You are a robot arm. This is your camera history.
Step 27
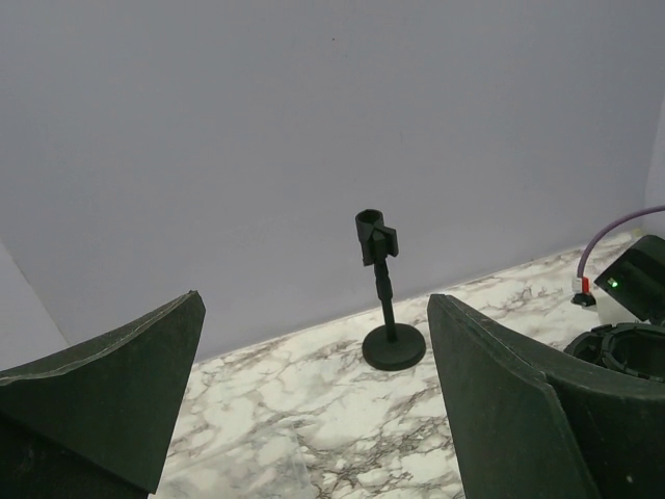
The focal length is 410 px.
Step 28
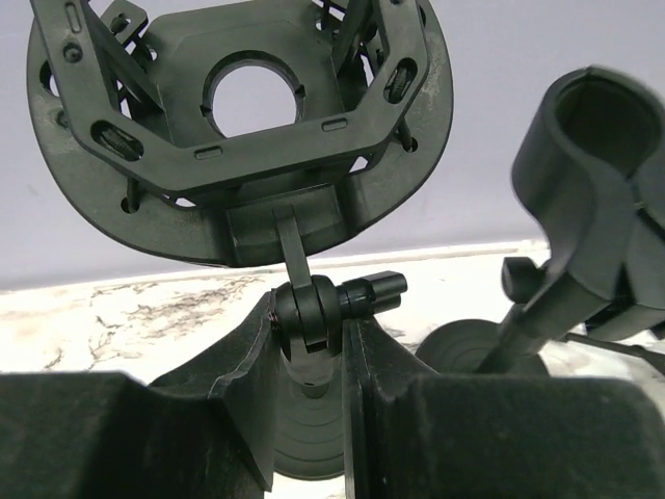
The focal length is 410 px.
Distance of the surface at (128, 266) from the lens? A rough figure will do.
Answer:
around 400 millimetres
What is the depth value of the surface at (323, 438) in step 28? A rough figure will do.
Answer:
around 259 millimetres
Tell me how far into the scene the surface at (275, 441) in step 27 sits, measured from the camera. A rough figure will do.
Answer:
around 583 millimetres
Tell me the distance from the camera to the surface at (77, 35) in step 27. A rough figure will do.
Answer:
around 536 millimetres
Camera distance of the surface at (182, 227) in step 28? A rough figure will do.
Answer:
around 117 millimetres
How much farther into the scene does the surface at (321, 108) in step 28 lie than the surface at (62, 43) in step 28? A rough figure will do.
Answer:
around 41 millimetres
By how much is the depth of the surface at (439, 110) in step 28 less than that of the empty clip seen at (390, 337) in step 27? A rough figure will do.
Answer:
573 millimetres
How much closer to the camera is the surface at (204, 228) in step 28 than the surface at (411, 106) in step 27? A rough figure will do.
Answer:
564 millimetres
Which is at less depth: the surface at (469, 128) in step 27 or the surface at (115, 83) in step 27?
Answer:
the surface at (115, 83) in step 27
